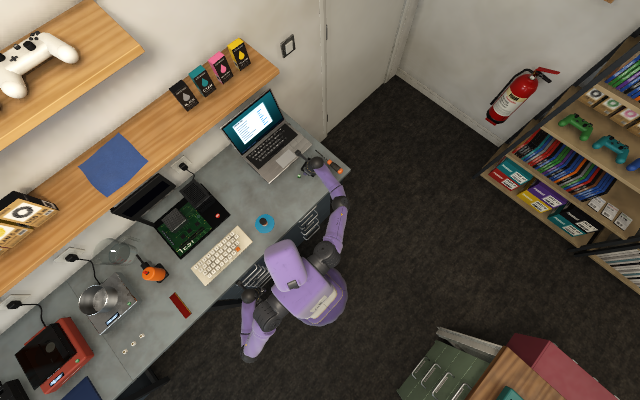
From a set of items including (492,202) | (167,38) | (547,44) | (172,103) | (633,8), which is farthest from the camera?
(492,202)

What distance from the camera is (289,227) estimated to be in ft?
4.592

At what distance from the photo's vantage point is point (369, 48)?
2027 mm

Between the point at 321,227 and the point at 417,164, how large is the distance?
1.006m

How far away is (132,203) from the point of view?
3.839 feet

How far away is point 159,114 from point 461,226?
2.178 metres

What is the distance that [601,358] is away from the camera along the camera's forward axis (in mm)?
1909

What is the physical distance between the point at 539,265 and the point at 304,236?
5.938ft

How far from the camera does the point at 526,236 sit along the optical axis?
86.14 inches

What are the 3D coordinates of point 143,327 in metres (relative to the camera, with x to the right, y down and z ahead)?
(-0.812, 0.586, 1.272)

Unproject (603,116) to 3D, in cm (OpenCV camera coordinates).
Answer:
(164.1, -48.3, 160.1)

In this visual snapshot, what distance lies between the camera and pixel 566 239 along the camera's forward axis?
2069mm

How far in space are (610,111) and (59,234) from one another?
265.0 centimetres

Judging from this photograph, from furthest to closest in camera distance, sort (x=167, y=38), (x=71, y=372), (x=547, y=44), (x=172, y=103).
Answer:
(x=547, y=44), (x=71, y=372), (x=172, y=103), (x=167, y=38)

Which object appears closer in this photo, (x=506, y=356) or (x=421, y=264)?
(x=506, y=356)

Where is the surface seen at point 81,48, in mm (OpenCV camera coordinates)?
(-572, -363, 663)

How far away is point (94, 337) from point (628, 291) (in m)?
3.395

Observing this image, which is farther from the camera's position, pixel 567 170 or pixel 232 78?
pixel 567 170

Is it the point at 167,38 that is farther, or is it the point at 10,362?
the point at 10,362

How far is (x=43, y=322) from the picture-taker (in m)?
1.287

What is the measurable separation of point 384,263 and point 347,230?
38.4 centimetres

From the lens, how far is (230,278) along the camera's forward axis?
1.329 metres

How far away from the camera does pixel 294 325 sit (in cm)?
203.6
